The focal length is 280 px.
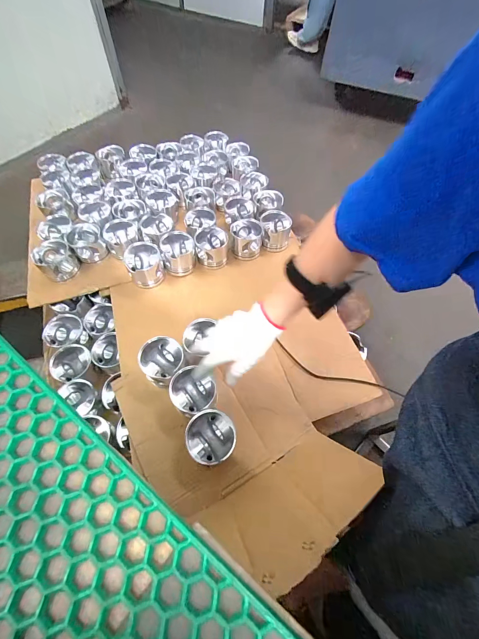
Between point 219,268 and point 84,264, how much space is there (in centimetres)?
35.8

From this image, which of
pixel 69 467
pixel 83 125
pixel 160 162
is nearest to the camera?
pixel 69 467

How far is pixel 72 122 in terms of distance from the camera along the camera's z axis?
5.023 ft

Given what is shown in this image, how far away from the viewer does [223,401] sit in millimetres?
586

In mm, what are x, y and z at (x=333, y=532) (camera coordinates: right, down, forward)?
(116, 263, 346)

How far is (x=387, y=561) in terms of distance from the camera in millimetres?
292

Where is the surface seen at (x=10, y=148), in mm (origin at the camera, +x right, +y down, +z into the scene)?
(-1287, -962, 1578)

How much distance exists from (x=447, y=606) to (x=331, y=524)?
13.5 centimetres

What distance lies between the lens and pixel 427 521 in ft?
0.891

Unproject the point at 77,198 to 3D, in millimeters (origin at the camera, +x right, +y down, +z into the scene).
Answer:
(-455, -340, 791)

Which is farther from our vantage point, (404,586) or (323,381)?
(323,381)

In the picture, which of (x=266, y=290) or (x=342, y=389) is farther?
(x=266, y=290)

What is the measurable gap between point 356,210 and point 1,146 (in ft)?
6.920

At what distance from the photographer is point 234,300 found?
31.68 inches

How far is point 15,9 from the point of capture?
1.064 metres

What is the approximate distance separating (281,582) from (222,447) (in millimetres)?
224

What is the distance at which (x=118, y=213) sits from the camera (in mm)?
797

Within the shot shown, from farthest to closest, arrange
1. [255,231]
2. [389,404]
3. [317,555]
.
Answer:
[255,231]
[389,404]
[317,555]

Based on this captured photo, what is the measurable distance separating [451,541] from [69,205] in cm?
101.5

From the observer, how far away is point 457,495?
0.257 meters

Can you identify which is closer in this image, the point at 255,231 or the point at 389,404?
the point at 389,404

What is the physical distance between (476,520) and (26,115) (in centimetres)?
215.0

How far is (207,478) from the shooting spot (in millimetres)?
522
